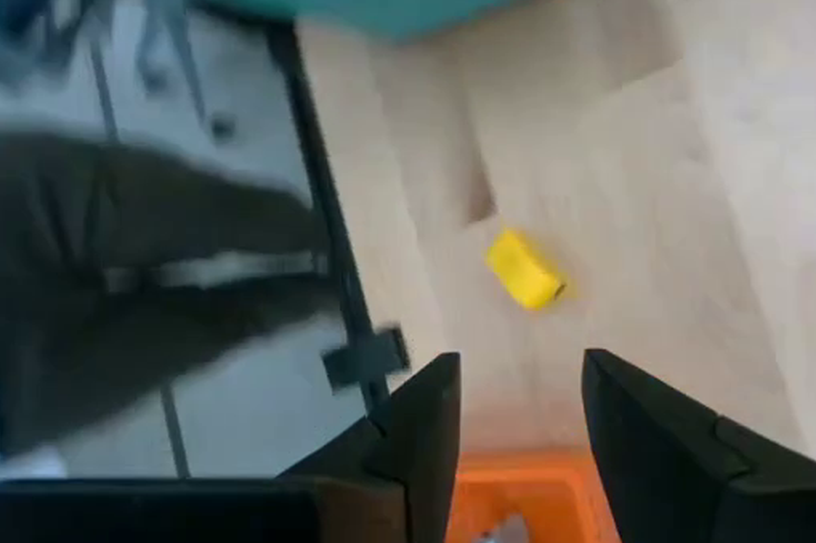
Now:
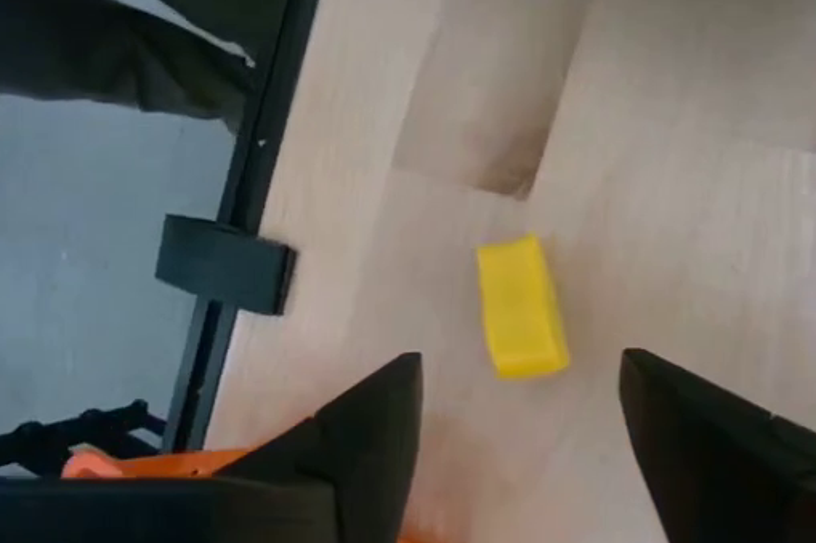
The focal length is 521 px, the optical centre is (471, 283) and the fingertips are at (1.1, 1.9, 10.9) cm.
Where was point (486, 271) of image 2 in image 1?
[493, 262]
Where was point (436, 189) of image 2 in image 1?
[448, 240]
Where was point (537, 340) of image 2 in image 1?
[535, 278]
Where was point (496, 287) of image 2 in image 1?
[501, 267]
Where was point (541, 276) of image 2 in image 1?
[519, 245]
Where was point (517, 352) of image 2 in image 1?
[529, 291]
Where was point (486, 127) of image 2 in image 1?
[455, 191]
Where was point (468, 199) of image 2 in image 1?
[466, 233]
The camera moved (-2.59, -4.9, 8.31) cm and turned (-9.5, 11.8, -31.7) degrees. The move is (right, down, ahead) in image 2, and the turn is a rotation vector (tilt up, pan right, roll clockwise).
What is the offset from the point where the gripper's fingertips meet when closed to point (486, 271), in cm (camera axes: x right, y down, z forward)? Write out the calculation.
In image 1: (493, 262)
Lens distortion: small
Corrected for the turn = (493, 262) rotated by (9.5, -11.8, 31.7) degrees = (422, 163)
Parallax in y = 163 - 271 = -108 px
Pixels from centre = 163 - 283 = -120 px
Depth = (focal length × move down - pixels from centre × move ahead) / parallax = (521 × (-4.9) - (-120) × 8.31) / (-108) = (-2552.9 - (-997.2)) / (-108) = -1555.7 / (-108) = 14.4 cm
Right of the camera = (x - centre x) × depth / focal length = (486 - 471) × 14.4 / 521 = 0.4 cm
Down from the camera = (y - centre y) × depth / focal length = (271 - 283) × 14.4 / 521 = -0.3 cm
Offset = (right, down, depth) - fingertips = (0.4, -0.3, 14.4) - (1.1, 1.9, 10.9) = (-0.7, -2.2, 3.5) cm
Between the fingers? no
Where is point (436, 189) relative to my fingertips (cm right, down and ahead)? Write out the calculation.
In image 1: (448, 240)
Lens distortion: small
Corrected for the turn = (448, 240) rotated by (9.5, -11.8, 31.7) degrees = (393, 117)
Parallax in y = 117 - 189 = -72 px
Pixels from centre = 117 - 283 = -166 px
Depth = (focal length × move down - pixels from centre × move ahead) / parallax = (521 × (-4.9) - (-166) × 8.31) / (-72) = (-2552.9 - (-1379.46)) / (-72) = -1173.44 / (-72) = 16.3 cm
Right of the camera = (x - centre x) × depth / focal length = (436 - 471) × 16.3 / 521 = -1.1 cm
Down from the camera = (y - centre y) × depth / focal length = (189 - 283) × 16.3 / 521 = -2.9 cm
Offset = (right, down, depth) - fingertips = (-1.1, -2.9, 16.3) - (1.1, 1.9, 10.9) = (-2.2, -4.8, 5.4) cm
Between the fingers? no
